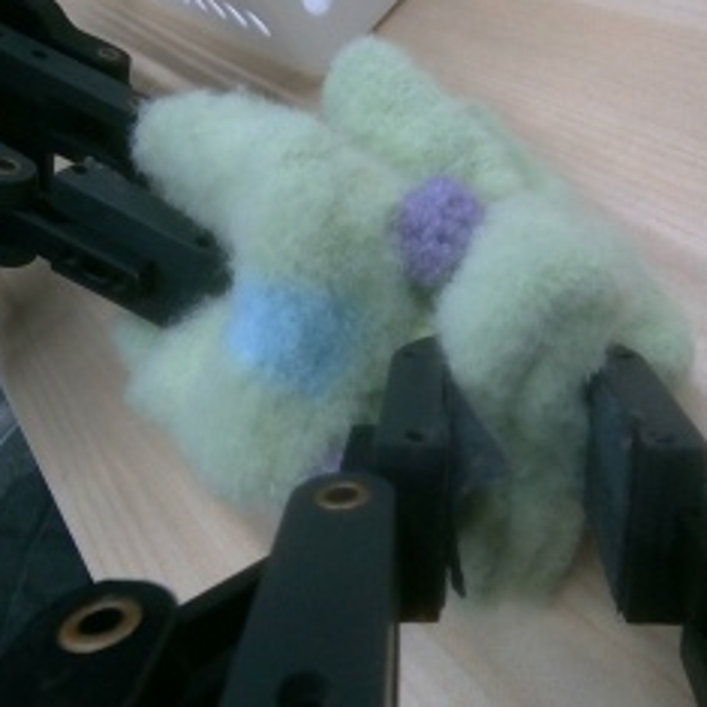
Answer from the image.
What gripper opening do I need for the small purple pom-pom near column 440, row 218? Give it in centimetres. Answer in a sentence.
To grasp the small purple pom-pom near column 440, row 218, the gripper must open about 1.1 cm.
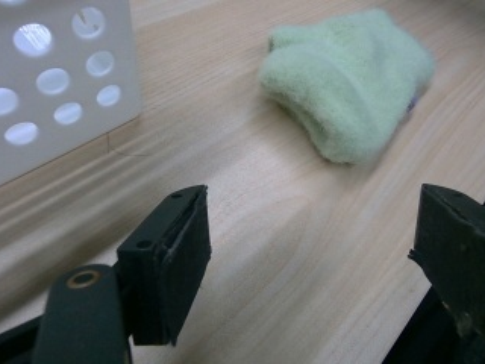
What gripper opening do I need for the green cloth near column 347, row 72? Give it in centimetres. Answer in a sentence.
To grasp the green cloth near column 347, row 72, the gripper must open about 7.4 cm.
